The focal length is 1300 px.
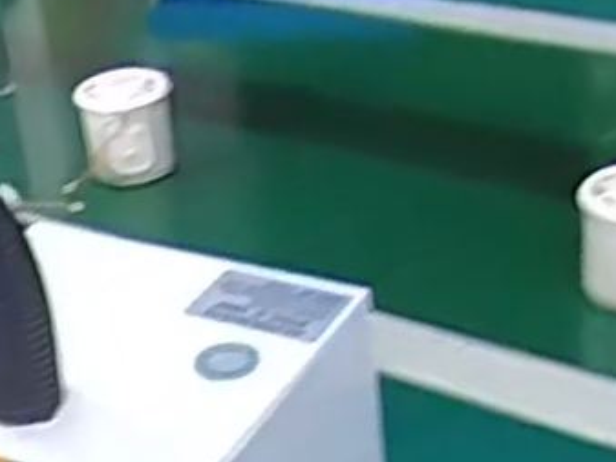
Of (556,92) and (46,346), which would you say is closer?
(46,346)

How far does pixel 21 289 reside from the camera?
0.417 meters

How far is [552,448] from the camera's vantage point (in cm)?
56.3

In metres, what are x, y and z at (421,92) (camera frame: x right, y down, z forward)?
(0.125, -0.153, 1.420)

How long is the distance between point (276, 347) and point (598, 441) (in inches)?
6.85

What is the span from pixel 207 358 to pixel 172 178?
1.269 feet

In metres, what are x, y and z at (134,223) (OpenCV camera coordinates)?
(-0.111, -0.005, 0.838)

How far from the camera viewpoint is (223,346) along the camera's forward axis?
463 mm

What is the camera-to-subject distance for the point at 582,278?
684mm

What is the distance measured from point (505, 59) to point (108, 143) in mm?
617

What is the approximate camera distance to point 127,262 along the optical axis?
531 mm

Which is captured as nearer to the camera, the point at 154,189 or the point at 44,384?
the point at 44,384

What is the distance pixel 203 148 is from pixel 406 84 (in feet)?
2.062

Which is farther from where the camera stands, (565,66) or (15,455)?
(565,66)

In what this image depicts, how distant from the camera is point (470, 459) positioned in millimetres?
556

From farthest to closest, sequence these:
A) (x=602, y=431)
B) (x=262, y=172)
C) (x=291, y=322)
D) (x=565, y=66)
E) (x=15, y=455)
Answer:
(x=565, y=66) → (x=262, y=172) → (x=602, y=431) → (x=291, y=322) → (x=15, y=455)

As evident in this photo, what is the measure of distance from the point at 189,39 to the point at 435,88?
0.384 metres

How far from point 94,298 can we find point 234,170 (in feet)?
1.030

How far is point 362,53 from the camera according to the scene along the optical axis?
136.7cm

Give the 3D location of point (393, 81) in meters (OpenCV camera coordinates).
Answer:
(0.094, -0.163, 1.407)

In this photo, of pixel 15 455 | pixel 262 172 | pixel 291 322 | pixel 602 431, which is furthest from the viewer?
pixel 262 172

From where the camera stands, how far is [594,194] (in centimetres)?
64.9

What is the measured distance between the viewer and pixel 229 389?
44.4 centimetres
